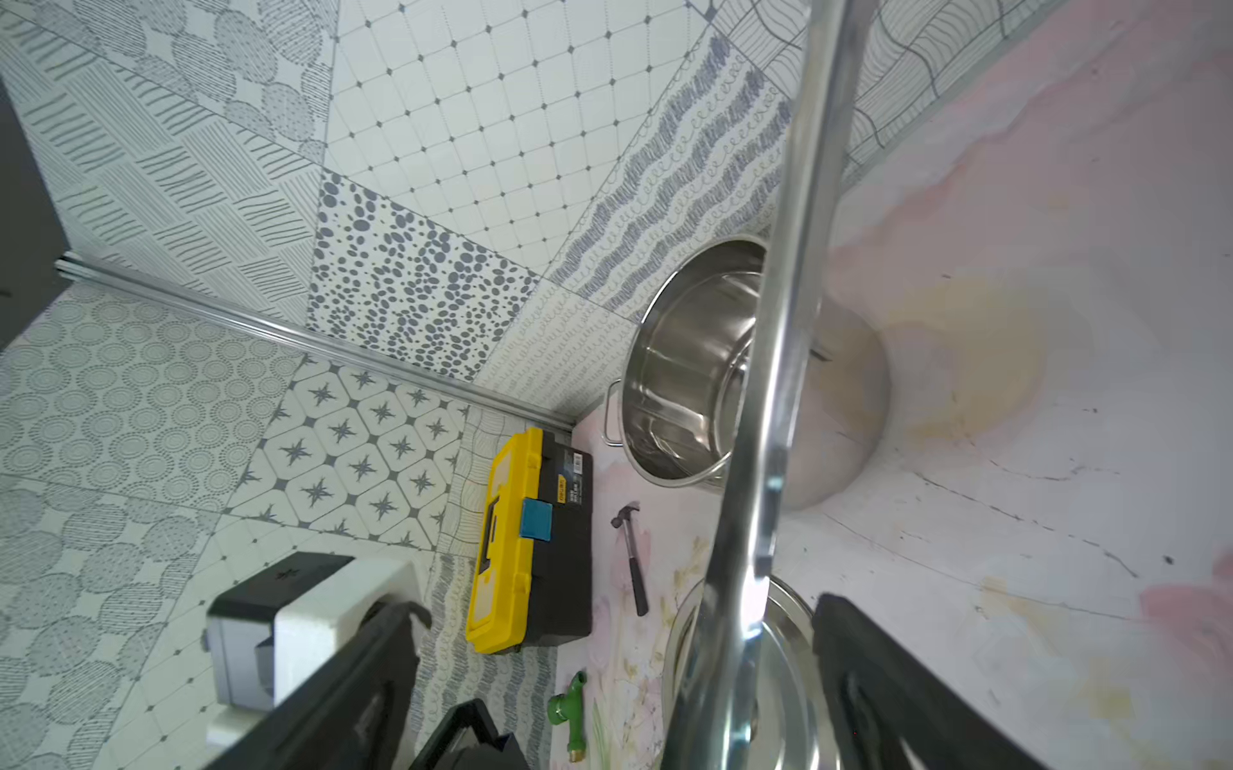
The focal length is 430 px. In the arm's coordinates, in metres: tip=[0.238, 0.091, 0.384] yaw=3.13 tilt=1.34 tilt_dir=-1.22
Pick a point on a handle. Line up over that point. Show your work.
Handle: at (779, 333)
Where the gripper would land: (683, 634)
Offset right in the picture ≈ 0.056 m
Offset up in the picture ≈ 0.039 m
Picture right, in the arm's axes = (cos(yaw), sin(yaw)) = (cos(3.13), sin(3.13)) = (-1.000, 0.012)
Picture up, in the arm's axes = (-sin(yaw), cos(yaw)) = (-0.012, -1.000)
Move = offset right · picture right + offset up · picture up = 0.056 · (-1.000, 0.012) + 0.039 · (-0.012, -1.000) = (-0.056, -0.038) m
Goal = tip + move = (0.238, 0.091) + (-0.056, -0.038) = (0.182, 0.053) m
Distance to move = √((-0.056)² + (-0.038)²) = 0.068 m
Lined up already (within 0.02 m)? 0.068 ≥ 0.02, so no
